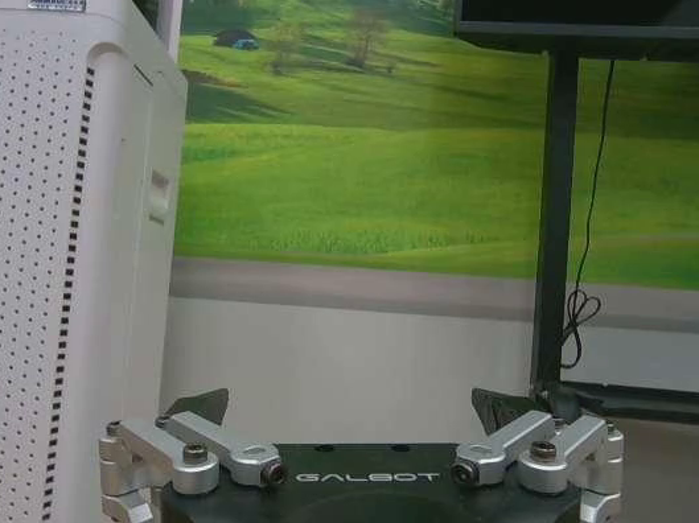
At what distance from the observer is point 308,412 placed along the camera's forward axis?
1.04 meters

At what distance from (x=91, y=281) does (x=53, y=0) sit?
33.3cm

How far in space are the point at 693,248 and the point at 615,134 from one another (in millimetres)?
274

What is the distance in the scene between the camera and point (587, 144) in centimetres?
107.3

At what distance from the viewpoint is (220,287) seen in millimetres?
1054

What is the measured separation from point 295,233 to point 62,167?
528 millimetres

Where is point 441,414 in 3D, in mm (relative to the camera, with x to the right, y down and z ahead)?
(183, 305, 1039)

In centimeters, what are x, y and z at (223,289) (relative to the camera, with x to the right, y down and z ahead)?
(-25.8, 5.8, 105.4)

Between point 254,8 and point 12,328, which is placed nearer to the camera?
point 12,328

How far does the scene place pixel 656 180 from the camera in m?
1.07

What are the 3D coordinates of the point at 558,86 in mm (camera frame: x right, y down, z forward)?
(372, -313, 957)

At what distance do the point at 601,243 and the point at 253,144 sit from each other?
28.75 inches

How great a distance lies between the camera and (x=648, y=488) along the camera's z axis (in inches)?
40.43

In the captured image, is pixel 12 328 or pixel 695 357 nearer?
pixel 12 328

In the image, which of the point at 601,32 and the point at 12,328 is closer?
the point at 12,328

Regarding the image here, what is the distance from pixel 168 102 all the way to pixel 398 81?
19.50 inches

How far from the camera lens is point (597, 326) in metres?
1.05

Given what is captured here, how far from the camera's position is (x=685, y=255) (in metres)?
1.06

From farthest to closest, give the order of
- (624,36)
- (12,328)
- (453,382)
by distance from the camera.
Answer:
(453,382)
(624,36)
(12,328)

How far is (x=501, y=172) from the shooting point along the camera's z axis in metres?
1.07

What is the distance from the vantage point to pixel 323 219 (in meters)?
1.06

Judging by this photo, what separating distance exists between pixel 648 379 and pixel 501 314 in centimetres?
31.2

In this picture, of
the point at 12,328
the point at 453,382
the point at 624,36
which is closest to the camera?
the point at 12,328
